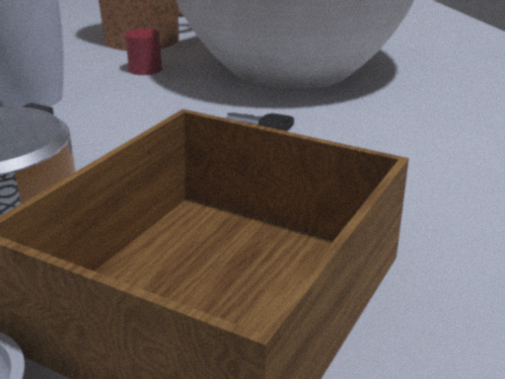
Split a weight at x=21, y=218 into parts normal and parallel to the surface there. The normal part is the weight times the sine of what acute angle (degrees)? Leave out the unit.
0
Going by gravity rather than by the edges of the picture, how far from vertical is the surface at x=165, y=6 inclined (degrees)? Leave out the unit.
2
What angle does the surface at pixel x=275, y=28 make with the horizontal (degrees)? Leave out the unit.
68
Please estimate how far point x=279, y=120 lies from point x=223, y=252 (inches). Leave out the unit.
6.2
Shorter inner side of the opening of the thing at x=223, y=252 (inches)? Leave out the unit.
4.4
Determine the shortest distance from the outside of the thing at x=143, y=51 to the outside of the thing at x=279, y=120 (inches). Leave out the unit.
4.3
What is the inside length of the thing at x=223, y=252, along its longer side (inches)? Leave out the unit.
4.9
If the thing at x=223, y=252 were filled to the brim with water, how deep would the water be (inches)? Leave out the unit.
1.9
